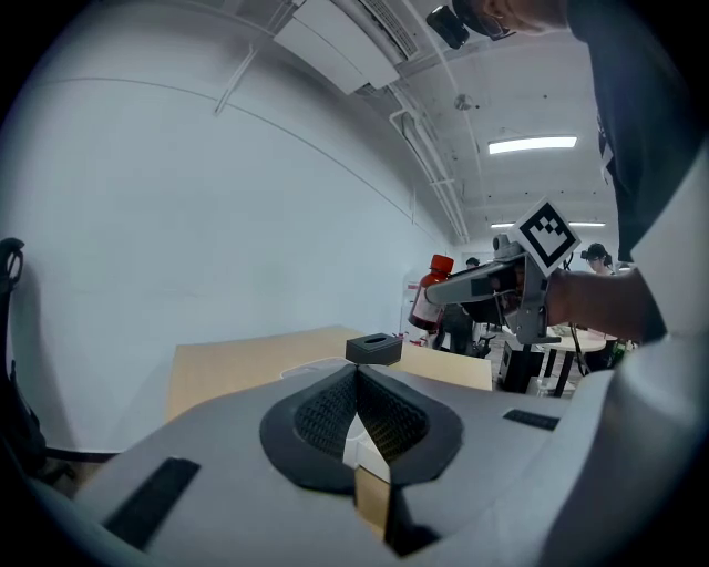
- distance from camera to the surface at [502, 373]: 56.0 in.
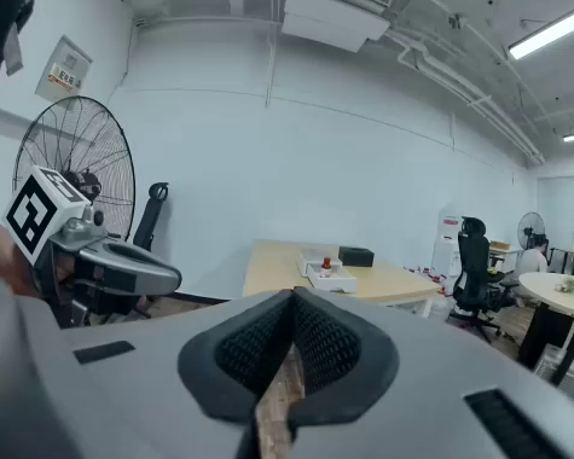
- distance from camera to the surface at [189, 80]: 53.8 in.
